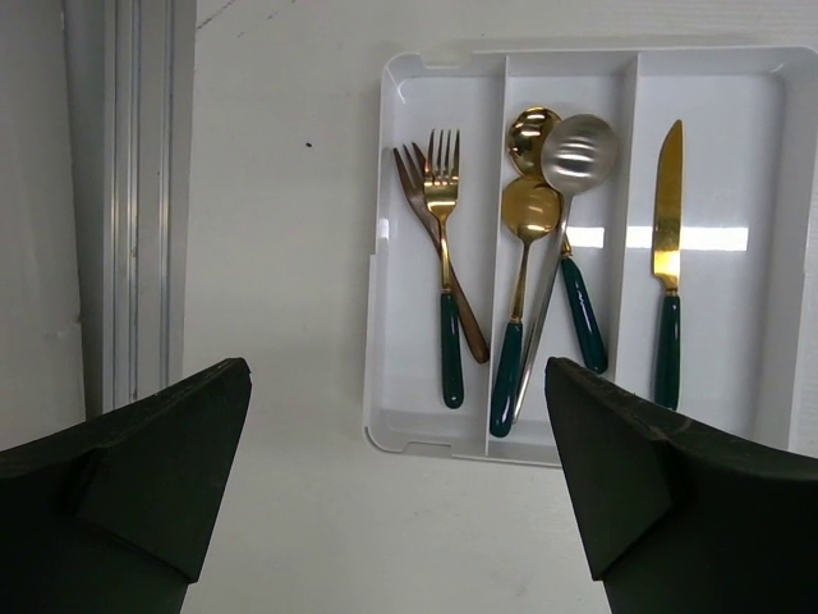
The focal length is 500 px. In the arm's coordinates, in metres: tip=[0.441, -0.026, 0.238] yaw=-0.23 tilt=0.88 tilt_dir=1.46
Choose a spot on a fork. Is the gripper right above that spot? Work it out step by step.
Fork: pixel (441, 169)
Going straight down, the gripper lands at: (446, 332)
Gap right in the picture ≈ -0.002 m
Gap up in the picture ≈ 0.114 m
Picture right, in the arm's axes = (cos(yaw), sin(yaw)) = (cos(-0.23), sin(-0.23)) = (0.974, -0.228)
Picture up, in the arm's axes = (-sin(yaw), cos(yaw)) = (0.228, 0.974)
Move = gap right · picture right + gap up · picture up = -0.002 · (0.974, -0.228) + 0.114 · (0.228, 0.974) = (0.024, 0.111) m
New position = tip + move = (0.441, -0.026) + (0.024, 0.111) = (0.465, 0.085) m
Length of the move = √(0.024² + 0.111²) = 0.114 m
Lined up (within 0.02 m)? 0.114 ≥ 0.02, so no
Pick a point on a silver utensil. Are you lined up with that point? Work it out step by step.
Silver utensil: pixel (580, 146)
Going straight down, the gripper lands at: (446, 332)
Gap right in the picture ≈ 0.088 m
Gap up in the picture ≈ 0.120 m
Picture right, in the arm's axes = (cos(yaw), sin(yaw)) = (cos(-0.23), sin(-0.23)) = (0.974, -0.228)
Picture up, in the arm's axes = (-sin(yaw), cos(yaw)) = (0.228, 0.974)
Move = gap right · picture right + gap up · picture up = 0.088 · (0.974, -0.228) + 0.120 · (0.228, 0.974) = (0.113, 0.097) m
New position = tip + move = (0.441, -0.026) + (0.113, 0.097) = (0.554, 0.071) m
Length of the move = √(0.113² + 0.097²) = 0.149 m
Lined up (within 0.02 m)? 0.149 ≥ 0.02, so no
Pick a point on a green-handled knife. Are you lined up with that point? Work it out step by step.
Green-handled knife: pixel (671, 159)
Going straight down, the gripper lands at: (446, 332)
Gap right in the picture ≈ 0.151 m
Gap up in the picture ≈ 0.117 m
Picture right, in the arm's axes = (cos(yaw), sin(yaw)) = (cos(-0.23), sin(-0.23)) = (0.974, -0.228)
Picture up, in the arm's axes = (-sin(yaw), cos(yaw)) = (0.228, 0.974)
Move = gap right · picture right + gap up · picture up = 0.151 · (0.974, -0.228) + 0.117 · (0.228, 0.974) = (0.174, 0.080) m
New position = tip + move = (0.441, -0.026) + (0.174, 0.080) = (0.615, 0.054) m
Length of the move = √(0.174² + 0.080²) = 0.192 m
Lined up (within 0.02 m)? 0.192 ≥ 0.02, so no
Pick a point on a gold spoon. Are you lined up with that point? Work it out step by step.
Gold spoon: pixel (532, 205)
Going straight down, the gripper lands at: (446, 332)
Gap right in the picture ≈ 0.060 m
Gap up in the picture ≈ 0.087 m
Picture right, in the arm's axes = (cos(yaw), sin(yaw)) = (cos(-0.23), sin(-0.23)) = (0.974, -0.228)
Picture up, in the arm's axes = (-sin(yaw), cos(yaw)) = (0.228, 0.974)
Move = gap right · picture right + gap up · picture up = 0.060 · (0.974, -0.228) + 0.087 · (0.228, 0.974) = (0.078, 0.071) m
New position = tip + move = (0.441, -0.026) + (0.078, 0.071) = (0.519, 0.045) m
Length of the move = √(0.078² + 0.071²) = 0.105 m
Lined up (within 0.02 m)? 0.105 ≥ 0.02, so no
